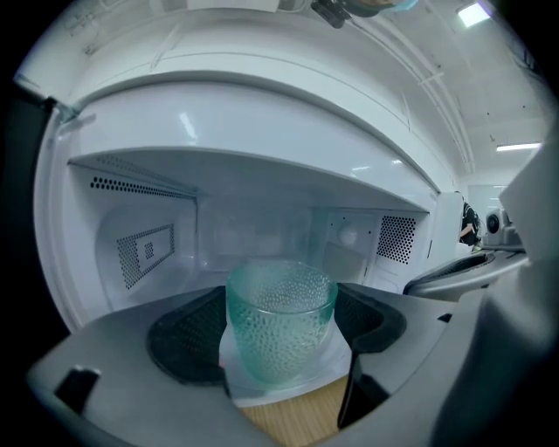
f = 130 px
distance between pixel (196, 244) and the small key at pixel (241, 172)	not in view
measured depth of pixel (176, 247)	20.7 cm
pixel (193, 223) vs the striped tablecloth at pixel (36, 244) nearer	striped tablecloth not visible
depth of pixel (375, 231)	16.8 cm
